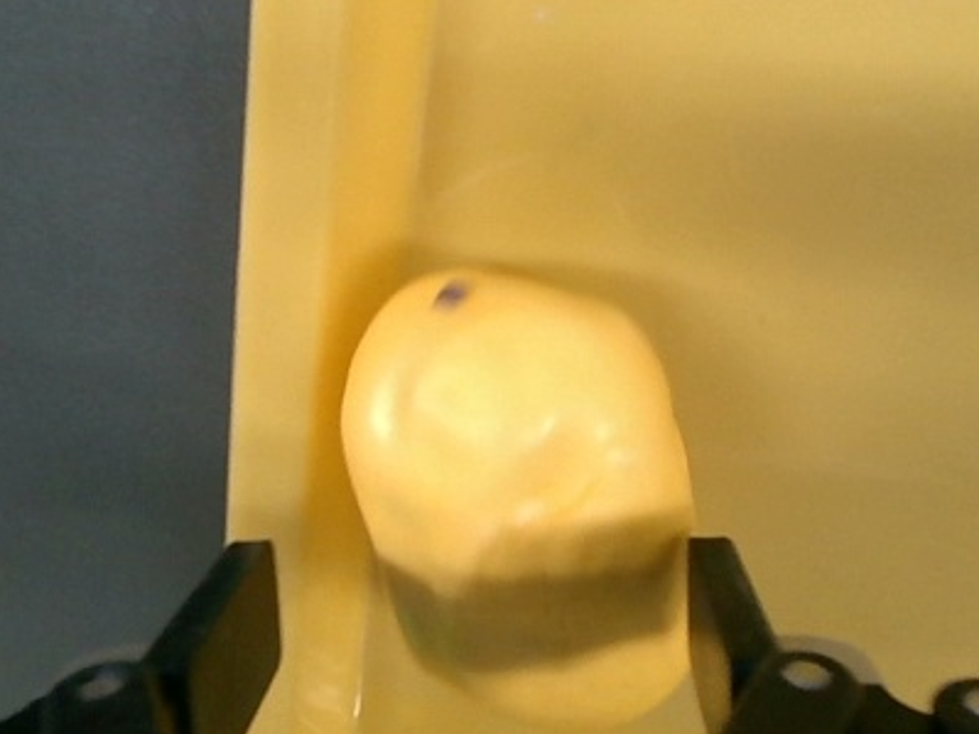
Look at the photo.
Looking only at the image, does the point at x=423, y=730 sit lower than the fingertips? Yes.
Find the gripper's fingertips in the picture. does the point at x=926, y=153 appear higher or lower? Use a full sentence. The point at x=926, y=153 is higher in the picture.
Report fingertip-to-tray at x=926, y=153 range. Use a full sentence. The distance from the fingertips to the tray at x=926, y=153 is 11.7 cm.
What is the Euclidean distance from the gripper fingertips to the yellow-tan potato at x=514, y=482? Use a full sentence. The yellow-tan potato at x=514, y=482 is located 3.4 cm from the end effector's fingertips.
